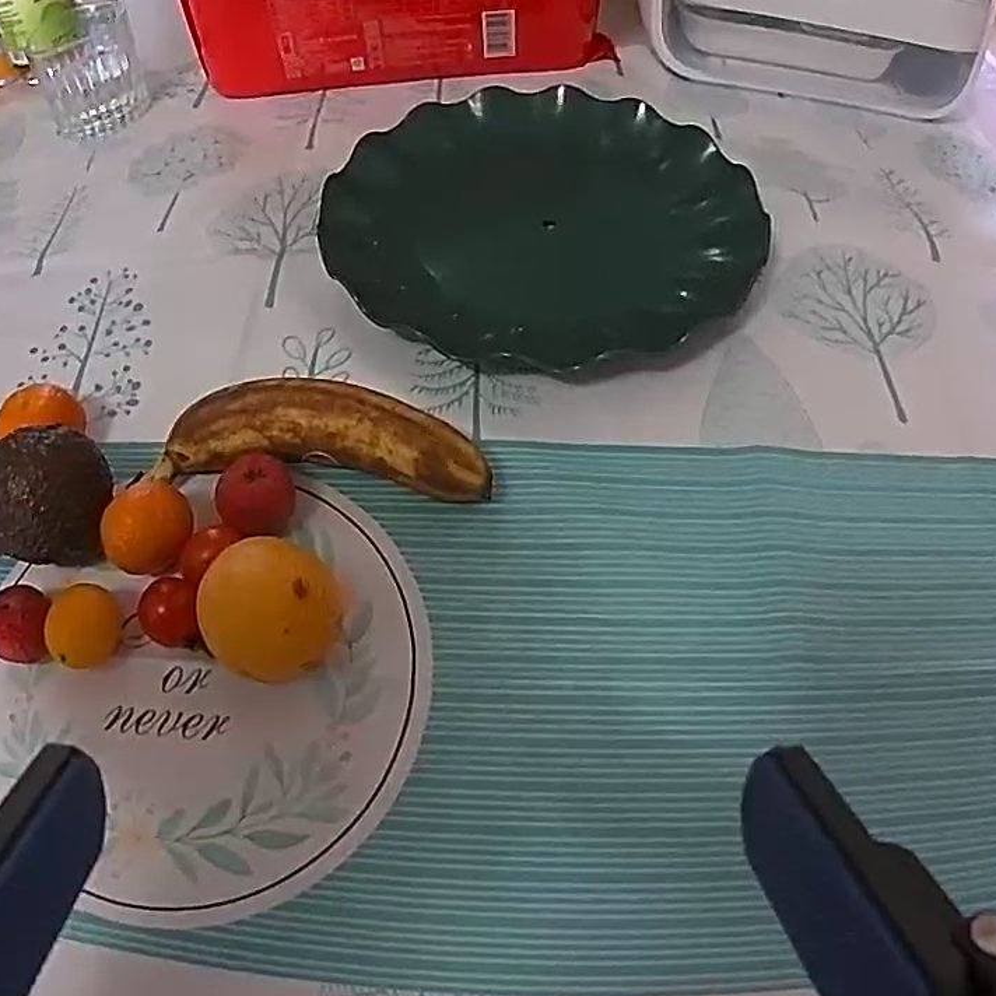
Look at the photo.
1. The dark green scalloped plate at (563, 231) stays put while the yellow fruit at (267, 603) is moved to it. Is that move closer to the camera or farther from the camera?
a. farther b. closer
a
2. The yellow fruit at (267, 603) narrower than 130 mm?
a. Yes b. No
a
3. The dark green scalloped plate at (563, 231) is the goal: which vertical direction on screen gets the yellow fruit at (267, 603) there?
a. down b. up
b
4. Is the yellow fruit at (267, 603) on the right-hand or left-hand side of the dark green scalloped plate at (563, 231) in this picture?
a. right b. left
b
